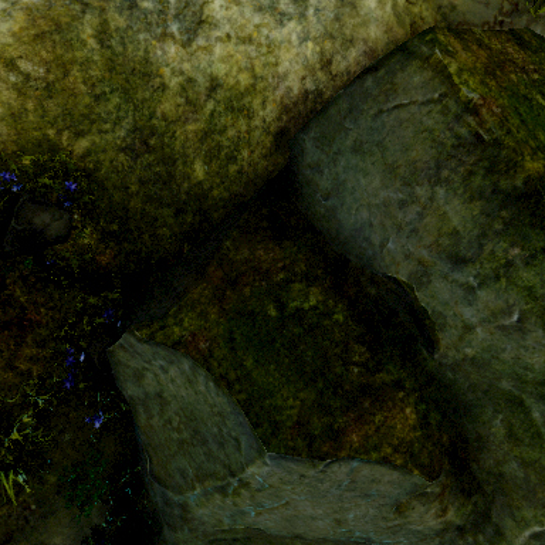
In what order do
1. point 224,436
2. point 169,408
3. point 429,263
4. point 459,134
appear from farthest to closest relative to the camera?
1. point 169,408
2. point 224,436
3. point 429,263
4. point 459,134

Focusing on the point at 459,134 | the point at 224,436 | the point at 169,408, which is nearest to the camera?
the point at 459,134

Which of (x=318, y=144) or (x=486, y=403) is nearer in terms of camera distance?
(x=486, y=403)

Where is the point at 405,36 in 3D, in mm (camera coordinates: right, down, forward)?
(1514, -2723, 4992)

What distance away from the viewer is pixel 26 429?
15.3ft

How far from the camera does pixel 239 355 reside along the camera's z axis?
4.30 metres

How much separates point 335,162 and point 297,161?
2.26ft

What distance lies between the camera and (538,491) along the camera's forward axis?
4.20m

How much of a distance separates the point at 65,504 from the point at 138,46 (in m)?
5.08

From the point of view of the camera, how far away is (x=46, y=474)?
489cm

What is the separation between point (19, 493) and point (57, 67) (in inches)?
171

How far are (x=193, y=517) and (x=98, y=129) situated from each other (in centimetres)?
436

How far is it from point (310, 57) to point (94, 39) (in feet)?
7.92

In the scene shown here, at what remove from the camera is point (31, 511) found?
487 cm

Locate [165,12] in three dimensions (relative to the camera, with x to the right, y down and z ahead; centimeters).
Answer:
(-122, -297, 475)

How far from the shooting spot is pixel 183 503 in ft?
17.5

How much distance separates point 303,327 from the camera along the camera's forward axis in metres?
4.56

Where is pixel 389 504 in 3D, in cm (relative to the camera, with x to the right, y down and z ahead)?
(101, 201, 442)

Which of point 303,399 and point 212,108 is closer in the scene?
point 303,399

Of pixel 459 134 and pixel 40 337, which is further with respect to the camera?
pixel 40 337

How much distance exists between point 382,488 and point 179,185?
3.60 meters

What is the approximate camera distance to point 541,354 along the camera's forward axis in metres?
3.80

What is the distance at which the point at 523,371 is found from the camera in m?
3.95
